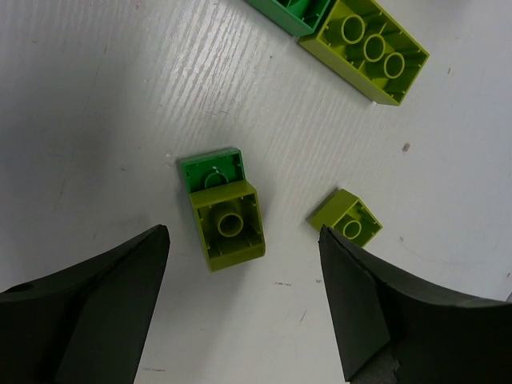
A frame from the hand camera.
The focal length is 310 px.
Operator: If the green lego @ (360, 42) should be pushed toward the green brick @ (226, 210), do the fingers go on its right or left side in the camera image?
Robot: right
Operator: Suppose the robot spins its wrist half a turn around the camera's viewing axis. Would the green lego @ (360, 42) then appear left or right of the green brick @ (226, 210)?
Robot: left
